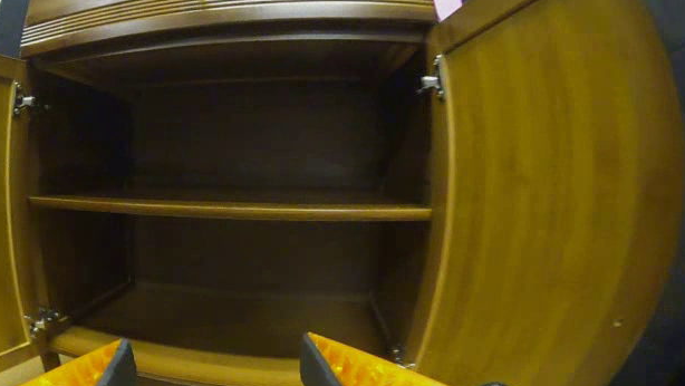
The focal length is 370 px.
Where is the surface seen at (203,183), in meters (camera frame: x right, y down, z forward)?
(-0.296, -0.022, 0.725)

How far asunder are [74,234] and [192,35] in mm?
446

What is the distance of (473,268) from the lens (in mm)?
314

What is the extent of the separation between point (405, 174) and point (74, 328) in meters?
0.64

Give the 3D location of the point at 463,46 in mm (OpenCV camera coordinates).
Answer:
(130, -150, 308)

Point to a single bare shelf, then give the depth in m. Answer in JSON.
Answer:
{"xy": [228, 208], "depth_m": 0.373}

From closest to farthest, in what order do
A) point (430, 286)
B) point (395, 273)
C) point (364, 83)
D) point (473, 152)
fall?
point (473, 152), point (430, 286), point (395, 273), point (364, 83)

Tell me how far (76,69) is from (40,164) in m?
0.18

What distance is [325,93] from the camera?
29.02 inches

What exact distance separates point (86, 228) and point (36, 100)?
298 mm

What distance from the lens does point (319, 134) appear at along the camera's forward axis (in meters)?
0.74

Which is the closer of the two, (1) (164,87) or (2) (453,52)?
(2) (453,52)

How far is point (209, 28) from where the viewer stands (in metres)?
0.35

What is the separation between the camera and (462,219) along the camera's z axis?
1.126 feet

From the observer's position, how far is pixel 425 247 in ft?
1.39

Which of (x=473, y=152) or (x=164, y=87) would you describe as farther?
(x=164, y=87)

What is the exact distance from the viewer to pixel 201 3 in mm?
340

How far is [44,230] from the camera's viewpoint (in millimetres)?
404
